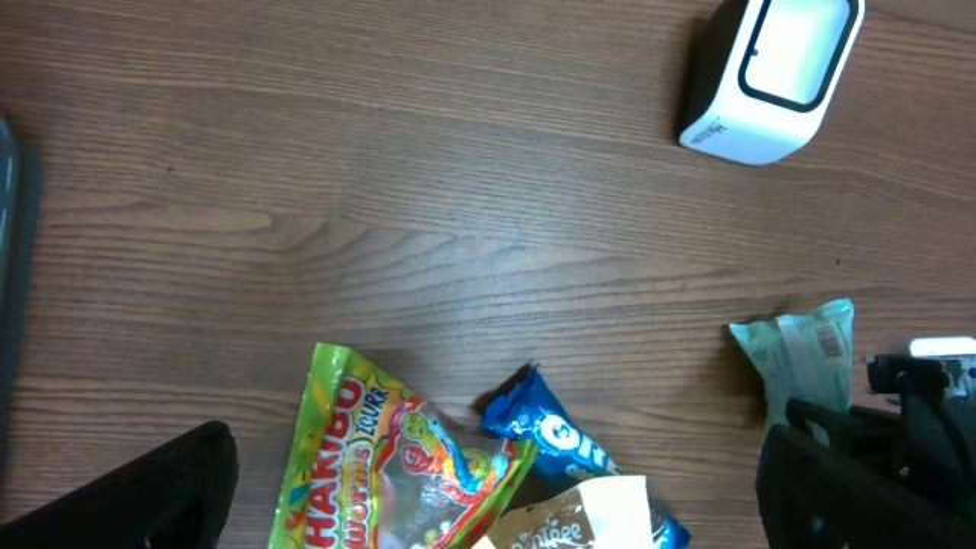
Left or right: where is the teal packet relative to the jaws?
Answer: Right
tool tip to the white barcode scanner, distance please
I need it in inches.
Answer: 15.0 inches
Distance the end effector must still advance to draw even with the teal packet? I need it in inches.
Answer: 9.7 inches
